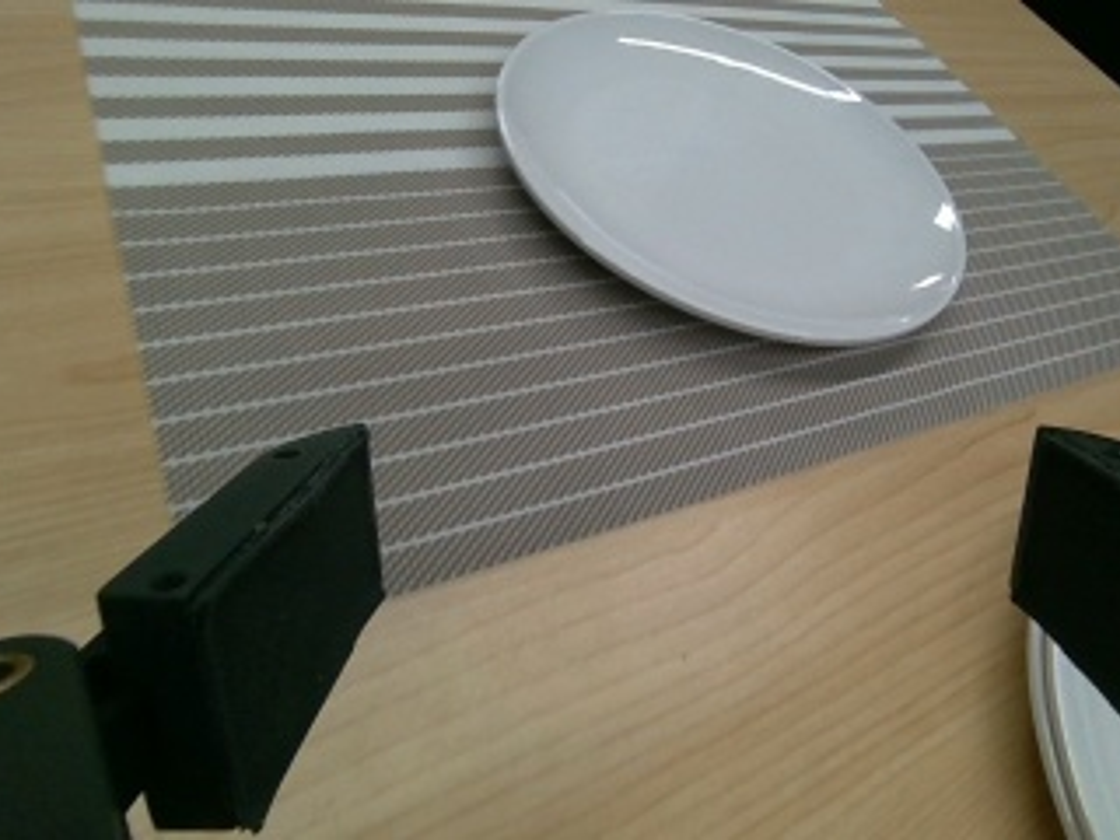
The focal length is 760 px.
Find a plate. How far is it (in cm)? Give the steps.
Location: (719, 169)
Endpoints: (505, 65), (953, 289)
Span in the image = sqrt((953 - 505)^2 + (289 - 65)^2) = 501 px
True span: about 19.6 cm
Depth = focal length * true span / span in the image = 760 * 19.6 / 501 = 29.7 cm
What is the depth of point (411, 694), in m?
0.171
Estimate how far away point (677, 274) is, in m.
0.263
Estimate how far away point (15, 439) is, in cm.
17.7
